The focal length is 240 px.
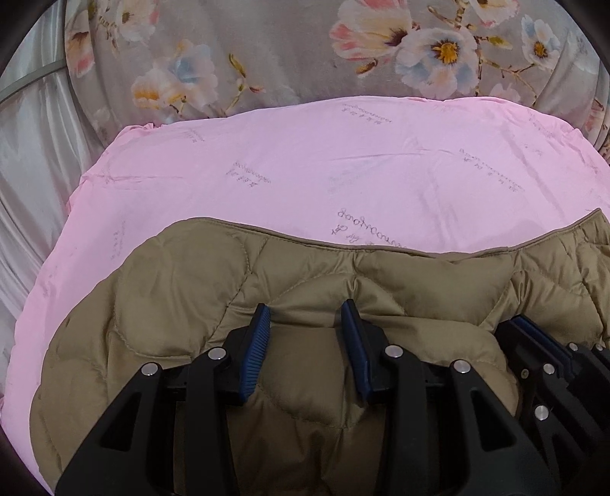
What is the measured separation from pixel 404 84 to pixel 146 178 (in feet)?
1.862

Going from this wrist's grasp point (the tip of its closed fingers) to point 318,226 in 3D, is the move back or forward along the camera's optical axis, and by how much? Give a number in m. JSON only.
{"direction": "forward", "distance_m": 0.090}

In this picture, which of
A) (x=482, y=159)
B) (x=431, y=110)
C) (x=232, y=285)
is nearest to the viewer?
(x=232, y=285)

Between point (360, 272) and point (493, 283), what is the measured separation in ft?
0.276

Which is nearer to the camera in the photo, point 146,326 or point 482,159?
point 146,326

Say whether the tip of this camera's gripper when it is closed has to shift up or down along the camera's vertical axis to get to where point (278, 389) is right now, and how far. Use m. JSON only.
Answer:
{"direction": "down", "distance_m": 0.026}

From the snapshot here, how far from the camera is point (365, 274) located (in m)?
0.133

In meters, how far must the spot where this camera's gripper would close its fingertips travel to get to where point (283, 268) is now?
0.026

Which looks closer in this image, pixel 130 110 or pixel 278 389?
pixel 278 389

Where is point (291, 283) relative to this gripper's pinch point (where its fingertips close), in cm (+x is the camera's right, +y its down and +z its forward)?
(-0.7, -1.4, 0.4)

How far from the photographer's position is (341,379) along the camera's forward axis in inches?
3.43

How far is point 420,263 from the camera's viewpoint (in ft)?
0.411

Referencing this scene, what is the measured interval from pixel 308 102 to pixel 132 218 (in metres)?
0.439

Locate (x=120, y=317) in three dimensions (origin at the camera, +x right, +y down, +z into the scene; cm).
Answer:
(-11.1, 4.3, 10.5)

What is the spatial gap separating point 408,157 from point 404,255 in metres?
0.203

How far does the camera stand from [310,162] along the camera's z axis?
303mm

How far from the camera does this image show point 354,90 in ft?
1.445

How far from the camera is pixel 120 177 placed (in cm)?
34.0

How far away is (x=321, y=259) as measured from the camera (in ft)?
0.459

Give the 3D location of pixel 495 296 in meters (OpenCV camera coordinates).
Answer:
(0.110, 0.029, 0.101)

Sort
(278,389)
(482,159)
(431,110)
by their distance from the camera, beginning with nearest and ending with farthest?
(278,389)
(482,159)
(431,110)

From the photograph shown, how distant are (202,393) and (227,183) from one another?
0.956 feet

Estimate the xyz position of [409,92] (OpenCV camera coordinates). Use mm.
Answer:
(244, -358, 422)

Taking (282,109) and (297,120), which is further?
(282,109)

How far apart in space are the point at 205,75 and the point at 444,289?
59.2cm

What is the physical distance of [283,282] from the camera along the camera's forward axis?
0.134m

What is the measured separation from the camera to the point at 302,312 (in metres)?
0.123
